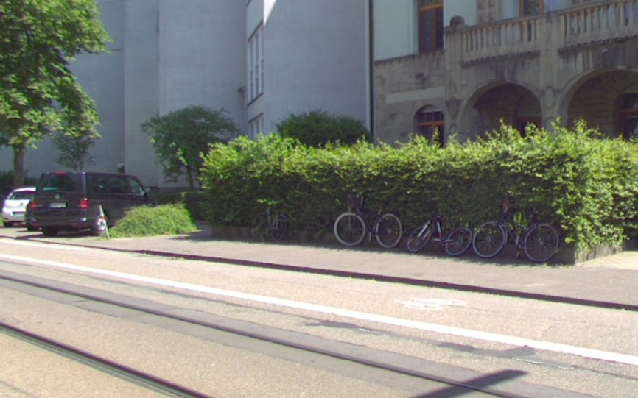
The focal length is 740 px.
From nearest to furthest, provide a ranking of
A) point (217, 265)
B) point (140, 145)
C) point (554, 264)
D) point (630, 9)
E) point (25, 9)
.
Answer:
point (554, 264), point (217, 265), point (630, 9), point (25, 9), point (140, 145)

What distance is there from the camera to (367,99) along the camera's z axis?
24.8 m

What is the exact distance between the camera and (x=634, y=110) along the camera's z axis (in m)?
16.9

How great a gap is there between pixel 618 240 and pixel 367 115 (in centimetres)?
1309

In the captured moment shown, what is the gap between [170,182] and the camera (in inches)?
1315

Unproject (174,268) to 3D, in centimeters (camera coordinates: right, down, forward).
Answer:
(-254, 122, 1404)

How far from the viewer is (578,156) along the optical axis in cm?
1187

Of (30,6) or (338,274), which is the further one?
(30,6)

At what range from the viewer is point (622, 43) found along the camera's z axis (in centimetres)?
1503

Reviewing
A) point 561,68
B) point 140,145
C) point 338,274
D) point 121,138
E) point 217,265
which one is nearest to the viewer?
point 338,274

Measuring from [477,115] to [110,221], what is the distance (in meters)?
11.7

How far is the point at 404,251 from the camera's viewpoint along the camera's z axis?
14.3 m

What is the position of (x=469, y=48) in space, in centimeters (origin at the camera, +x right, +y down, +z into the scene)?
(393, -383, 1873)

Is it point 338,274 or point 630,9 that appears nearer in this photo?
point 338,274

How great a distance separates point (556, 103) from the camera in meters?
16.5

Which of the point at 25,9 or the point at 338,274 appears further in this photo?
the point at 25,9

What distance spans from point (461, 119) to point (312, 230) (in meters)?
5.00

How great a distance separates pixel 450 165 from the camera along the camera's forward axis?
45.7ft

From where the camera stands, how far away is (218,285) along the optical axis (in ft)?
37.2

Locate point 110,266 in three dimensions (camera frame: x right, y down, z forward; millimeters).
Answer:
(-3852, 1227, 14858)

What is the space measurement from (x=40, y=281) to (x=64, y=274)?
34.4 inches

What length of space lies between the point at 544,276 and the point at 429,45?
1379 cm

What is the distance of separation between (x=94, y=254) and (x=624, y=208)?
11.7 meters
